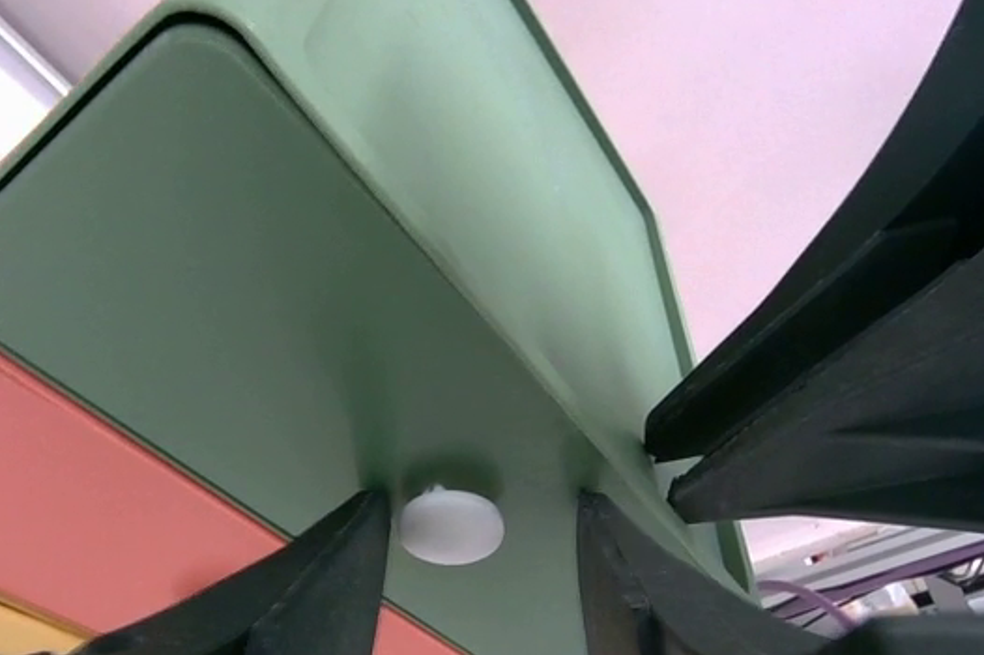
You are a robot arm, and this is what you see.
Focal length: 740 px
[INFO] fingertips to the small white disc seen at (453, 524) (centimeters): 1.3
